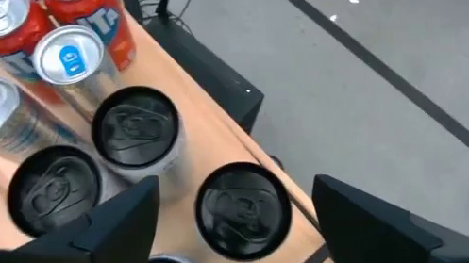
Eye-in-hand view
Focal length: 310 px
Side to side, the width of the black-topped can @ x=243, y=203 is about 5.4 cm.
The Euclidean distance from the black-topped can @ x=243, y=203 to the black-lidded can @ x=63, y=182 measures 10.5 cm.
